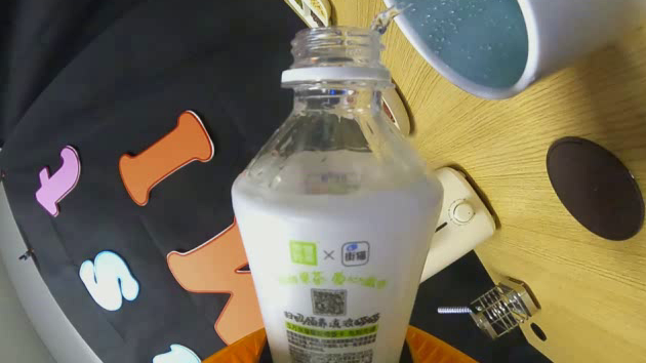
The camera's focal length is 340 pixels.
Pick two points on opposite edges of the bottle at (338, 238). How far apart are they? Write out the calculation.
Real size: about 5.3 cm
Endpoints: (248, 259), (438, 216)
Size in the image = sqrt((438 - 248)^2 + (259 - 216)^2) = 195 px
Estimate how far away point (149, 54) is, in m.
0.805
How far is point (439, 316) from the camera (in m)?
0.736
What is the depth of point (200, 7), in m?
0.791
